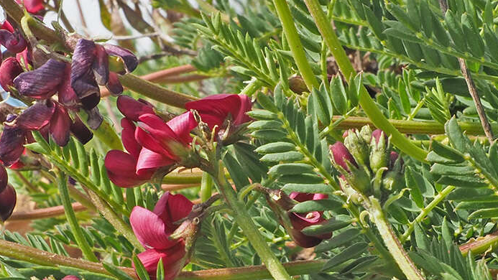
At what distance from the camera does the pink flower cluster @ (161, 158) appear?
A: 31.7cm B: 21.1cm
A: 31.7cm
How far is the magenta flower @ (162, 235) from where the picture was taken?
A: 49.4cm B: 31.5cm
B: 31.5cm
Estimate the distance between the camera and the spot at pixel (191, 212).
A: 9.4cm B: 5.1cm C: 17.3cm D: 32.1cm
D: 32.1cm
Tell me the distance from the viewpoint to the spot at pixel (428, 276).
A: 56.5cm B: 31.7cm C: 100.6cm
B: 31.7cm
